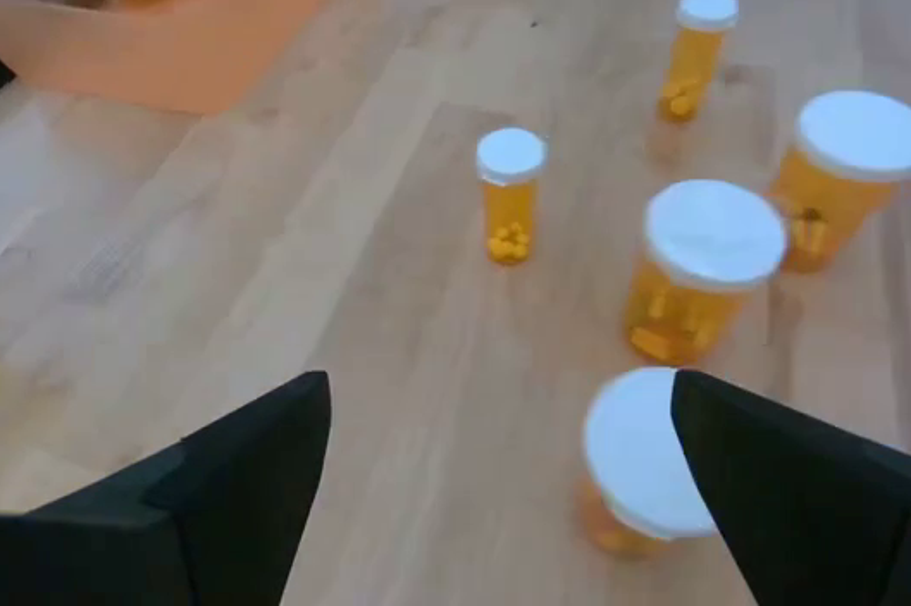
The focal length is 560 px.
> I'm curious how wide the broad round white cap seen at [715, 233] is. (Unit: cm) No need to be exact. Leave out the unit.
4
